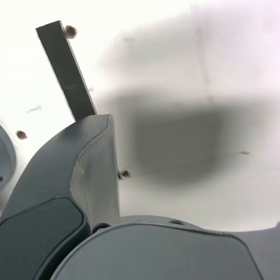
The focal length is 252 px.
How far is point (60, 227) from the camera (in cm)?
6.6
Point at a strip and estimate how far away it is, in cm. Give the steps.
Location: (65, 69)
Edges: (55, 75), (78, 65)
Span in the image = √((78 - 55)² + (75 - 65)²) = 25 px
Real span ≈ 2.0 cm
Distance = focal length · real span / span in the image = 252 · 2.0 / 25 = 20.2 cm
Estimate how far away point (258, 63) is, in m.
0.187
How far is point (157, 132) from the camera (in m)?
0.220
